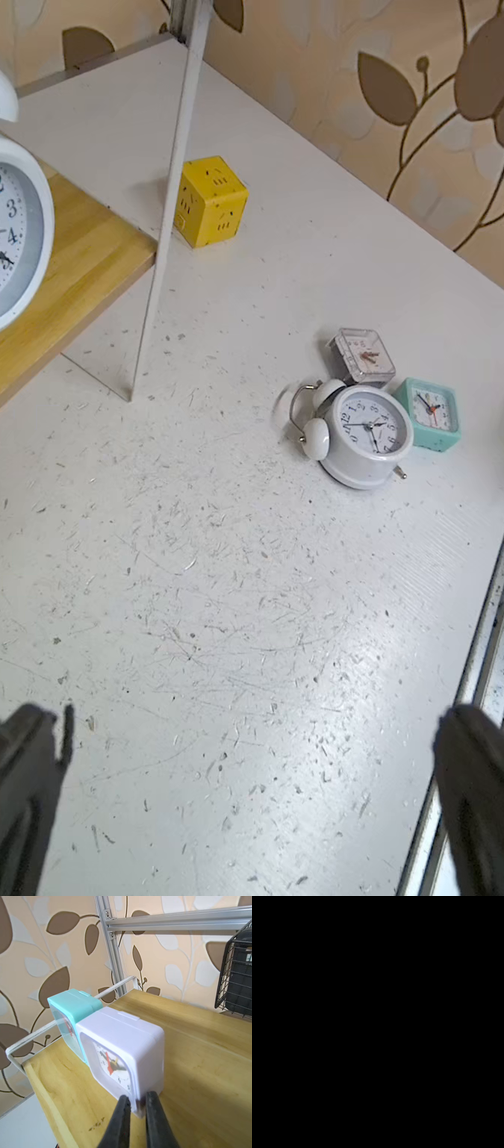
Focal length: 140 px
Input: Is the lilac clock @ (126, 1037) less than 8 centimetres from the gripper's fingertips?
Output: yes
